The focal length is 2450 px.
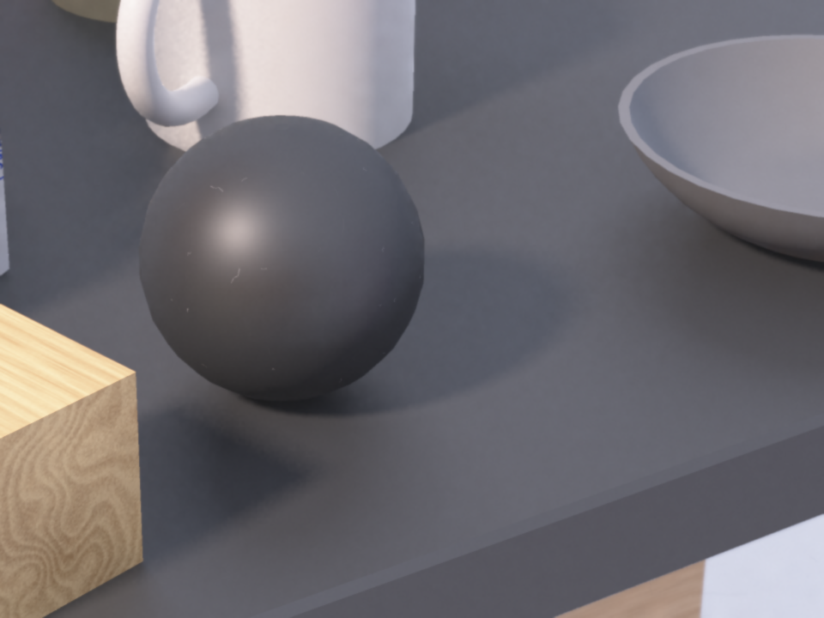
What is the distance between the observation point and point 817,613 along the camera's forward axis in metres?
2.043

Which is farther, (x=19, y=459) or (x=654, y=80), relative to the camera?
(x=654, y=80)

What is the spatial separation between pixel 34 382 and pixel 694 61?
0.899 feet

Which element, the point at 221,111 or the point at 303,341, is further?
the point at 221,111

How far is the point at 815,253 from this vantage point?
2.059ft

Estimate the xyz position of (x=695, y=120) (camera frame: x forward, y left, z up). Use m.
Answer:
(0.694, -0.080, 0.053)

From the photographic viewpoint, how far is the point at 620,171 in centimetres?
69.7

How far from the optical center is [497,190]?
684mm

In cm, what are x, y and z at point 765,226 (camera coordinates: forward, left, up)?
(62.1, -9.0, 2.1)

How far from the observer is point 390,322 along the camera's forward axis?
0.556m

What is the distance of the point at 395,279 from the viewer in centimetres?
55.2

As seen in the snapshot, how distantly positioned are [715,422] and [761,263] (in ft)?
0.279

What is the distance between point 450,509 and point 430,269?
115 millimetres

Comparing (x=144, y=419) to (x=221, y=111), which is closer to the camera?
(x=144, y=419)

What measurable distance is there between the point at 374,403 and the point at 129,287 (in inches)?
3.36

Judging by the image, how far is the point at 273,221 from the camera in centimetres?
53.9

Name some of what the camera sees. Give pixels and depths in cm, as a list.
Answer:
- ball (281, 257): 53.8 cm

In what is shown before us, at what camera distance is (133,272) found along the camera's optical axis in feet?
2.086
